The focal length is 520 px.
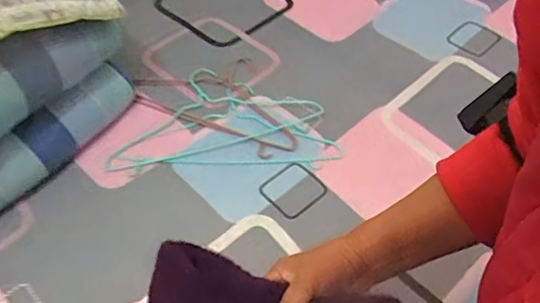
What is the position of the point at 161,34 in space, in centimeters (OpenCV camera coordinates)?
(-25.3, -27.2, 120.3)

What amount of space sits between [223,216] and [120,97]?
1.155 ft

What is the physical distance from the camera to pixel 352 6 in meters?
1.300

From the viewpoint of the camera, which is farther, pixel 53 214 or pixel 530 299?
pixel 53 214

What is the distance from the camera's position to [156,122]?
1.070m

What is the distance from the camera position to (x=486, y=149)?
0.462 meters

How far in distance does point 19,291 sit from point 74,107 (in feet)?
1.113

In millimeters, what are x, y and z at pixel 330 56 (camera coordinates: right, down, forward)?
(142, -223, 1201)

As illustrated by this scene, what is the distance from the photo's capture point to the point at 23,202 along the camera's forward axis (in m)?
0.924

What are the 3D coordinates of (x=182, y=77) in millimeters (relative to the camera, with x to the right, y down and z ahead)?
(-191, -163, 1127)

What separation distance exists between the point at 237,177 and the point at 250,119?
0.159m

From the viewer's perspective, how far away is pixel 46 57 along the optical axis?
0.862 meters

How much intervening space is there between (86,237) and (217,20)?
642mm

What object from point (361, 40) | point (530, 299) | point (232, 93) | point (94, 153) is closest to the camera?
point (530, 299)

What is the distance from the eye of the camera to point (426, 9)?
4.272 ft

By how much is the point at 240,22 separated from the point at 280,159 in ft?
1.462

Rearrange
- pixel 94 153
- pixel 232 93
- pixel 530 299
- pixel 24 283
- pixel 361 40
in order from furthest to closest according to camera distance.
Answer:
pixel 361 40, pixel 232 93, pixel 94 153, pixel 24 283, pixel 530 299

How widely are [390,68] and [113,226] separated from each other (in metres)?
0.736

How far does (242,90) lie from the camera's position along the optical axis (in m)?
1.133

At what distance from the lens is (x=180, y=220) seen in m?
0.899

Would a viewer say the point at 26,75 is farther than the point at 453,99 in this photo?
No

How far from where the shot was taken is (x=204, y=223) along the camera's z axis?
2.944ft

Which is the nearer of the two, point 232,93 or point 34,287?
point 34,287
